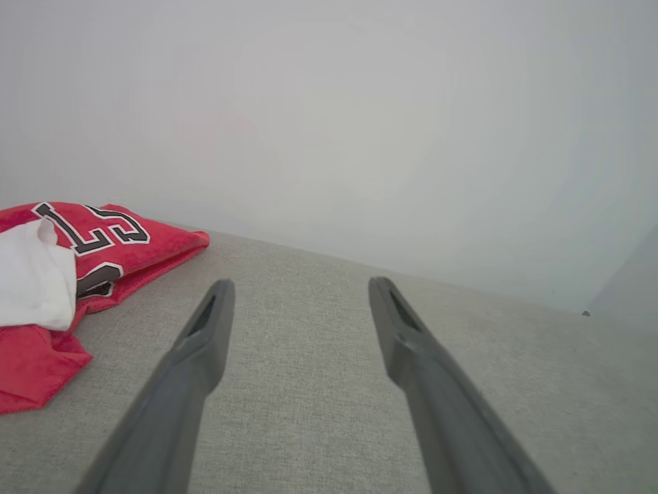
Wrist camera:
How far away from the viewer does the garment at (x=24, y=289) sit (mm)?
213 millimetres
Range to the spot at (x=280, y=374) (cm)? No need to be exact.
27 centimetres
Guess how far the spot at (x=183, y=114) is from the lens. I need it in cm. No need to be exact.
47 centimetres
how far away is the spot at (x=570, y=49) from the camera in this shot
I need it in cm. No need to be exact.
46 centimetres
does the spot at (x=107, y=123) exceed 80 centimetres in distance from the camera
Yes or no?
No
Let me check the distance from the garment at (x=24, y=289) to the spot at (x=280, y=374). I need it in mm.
193 millimetres
